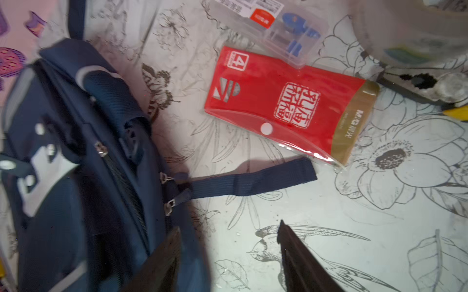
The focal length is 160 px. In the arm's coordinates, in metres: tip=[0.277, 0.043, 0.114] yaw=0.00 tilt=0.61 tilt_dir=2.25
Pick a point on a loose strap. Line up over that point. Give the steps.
Loose strap: at (253, 179)
Spot straight below the gripper: (262, 190)
Offset right in the picture ≈ -0.009 m
Offset up in the picture ≈ 0.012 m
Picture right, in the arm's axes = (cos(yaw), sin(yaw)) = (cos(0.00), sin(0.00)) = (1.000, 0.000)
Picture up, in the arm's axes = (-sin(yaw), cos(yaw)) = (0.000, 1.000)
Move = offset right × picture right + offset up × picture up = -0.009 × (1.000, 0.000) + 0.012 × (0.000, 1.000) = (-0.009, 0.012) m
New position = tip + move = (0.277, 0.043) + (-0.009, 0.012) = (0.268, 0.055) m
Length of the move = √((-0.009)² + 0.012²) = 0.015 m
Lined up before moving (within 0.02 m)? 0.015 < 0.02, so yes
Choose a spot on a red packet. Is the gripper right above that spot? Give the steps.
Red packet: at (286, 109)
Spot straight below the gripper: (262, 190)
Offset right in the picture ≈ 0.024 m
Offset up in the picture ≈ 0.083 m
Picture right, in the arm's axes = (cos(yaw), sin(yaw)) = (cos(0.00), sin(0.00)) = (1.000, 0.000)
Picture up, in the arm's axes = (-sin(yaw), cos(yaw)) = (0.000, 1.000)
Move = offset right × picture right + offset up × picture up = 0.024 × (1.000, 0.000) + 0.083 × (0.000, 1.000) = (0.024, 0.083) m
New position = tip + move = (0.277, 0.043) + (0.024, 0.083) = (0.301, 0.126) m
Length of the move = √(0.024² + 0.083²) = 0.086 m
Lined up (within 0.02 m)? 0.086 ≥ 0.02, so no
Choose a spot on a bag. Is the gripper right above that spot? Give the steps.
Bag: at (63, 202)
Spot straight below the gripper: (262, 190)
Offset right in the picture ≈ -0.191 m
Offset up in the picture ≈ -0.009 m
Picture right, in the arm's axes = (cos(yaw), sin(yaw)) = (cos(0.00), sin(0.00)) = (1.000, 0.000)
Picture up, in the arm's axes = (-sin(yaw), cos(yaw)) = (0.000, 1.000)
Move = offset right × picture right + offset up × picture up = -0.191 × (1.000, 0.000) + (-0.009) × (0.000, 1.000) = (-0.191, -0.009) m
New position = tip + move = (0.277, 0.043) + (-0.191, -0.009) = (0.086, 0.034) m
Length of the move = √((-0.191)² + (-0.009)²) = 0.191 m
Lined up (within 0.02 m)? 0.191 ≥ 0.02, so no
